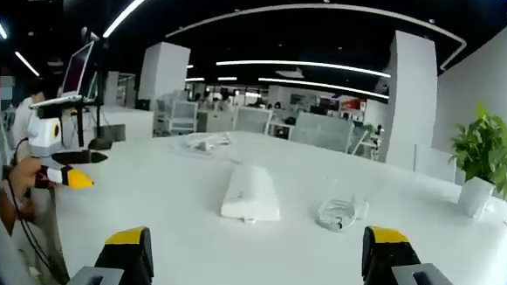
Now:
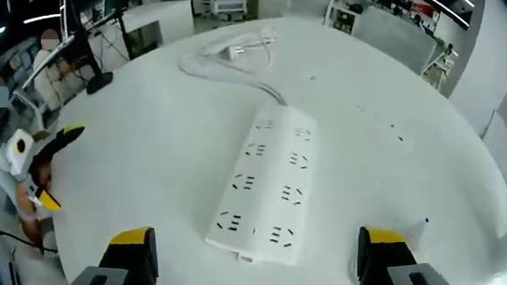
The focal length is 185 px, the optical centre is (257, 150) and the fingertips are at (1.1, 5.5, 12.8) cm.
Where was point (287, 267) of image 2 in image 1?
[275, 222]
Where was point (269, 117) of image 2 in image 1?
[242, 169]
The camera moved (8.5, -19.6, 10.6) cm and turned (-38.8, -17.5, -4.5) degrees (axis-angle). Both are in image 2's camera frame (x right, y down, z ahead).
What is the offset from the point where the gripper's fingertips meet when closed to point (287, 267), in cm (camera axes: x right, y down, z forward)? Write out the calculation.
In image 1: (275, 222)
Lens distortion: too large to triangulate
Estimated depth ≈ 16.8 cm
Right of the camera ≈ 3.2 cm
Down from the camera ≈ 12.6 cm
Offset = (right, down, depth) - fingertips = (3.2, 12.6, 16.8) - (1.1, 5.5, 12.8) = (2.1, 7.1, 4.0) cm
Between the fingers? no
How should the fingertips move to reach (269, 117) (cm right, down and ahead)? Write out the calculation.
In image 1: (242, 169)
Lens distortion: small
Without the rotation = (242, 169) rotated by (38.8, 17.5, 4.5) degrees = (309, 29)
Shift in y = 29 - 117 = -88 px
Pixels from centre = 29 - 150 = -121 px
Depth = (focal length * move down - pixels from centre * move ahead) / shift = (185 * (-19.6) - (-121) * 10.6) / (-88) = (-3626 - (-1282.6)) / (-88) = -2343.4 / (-88) = 26.6 cm
Right of the camera = (x - centre x) * depth / focal length = (269 - 257) * 26.6 / 185 = 1.7 cm
Down from the camera = (y - centre y) * depth / focal length = (117 - 150) * 26.6 / 185 = -4.7 cm
Offset = (right, down, depth) - fingertips = (1.7, -4.7, 26.6) - (1.1, 5.5, 12.8) = (0.6, -10.2, 13.8) cm
Between the fingers? no
